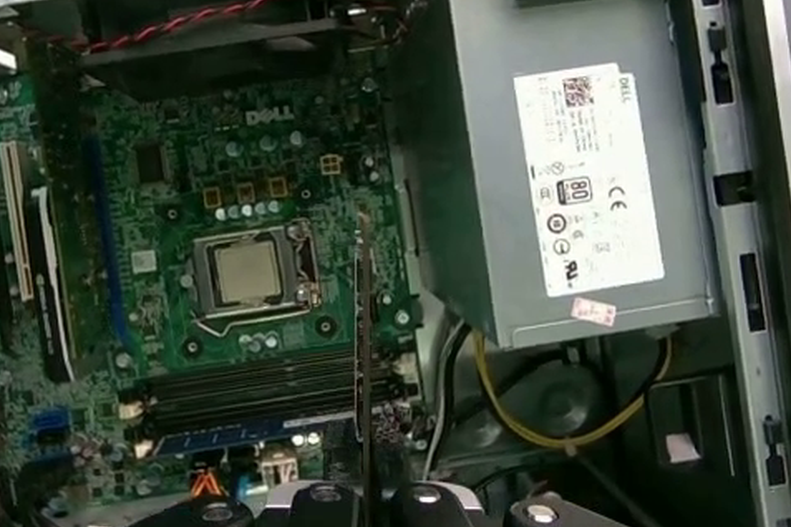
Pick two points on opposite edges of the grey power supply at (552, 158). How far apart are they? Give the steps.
Physical span ≈ 11.7 cm
Endpoints: (531, 5), (577, 337)
Span in the image = √((577 - 531)² + (337 - 5)²) = 335 px
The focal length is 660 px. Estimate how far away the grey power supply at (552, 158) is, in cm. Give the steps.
Distance from the camera = focal length × physical span / span in the image = 660 × 11.7 / 335 = 23.1 cm
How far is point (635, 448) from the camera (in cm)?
34.7
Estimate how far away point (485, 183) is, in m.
0.228
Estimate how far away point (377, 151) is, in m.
0.369
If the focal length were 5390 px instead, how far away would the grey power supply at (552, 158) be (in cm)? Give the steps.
Distance from the camera = focal length × physical span / span in the image = 5390 × 11.7 / 335 = 188.2 cm
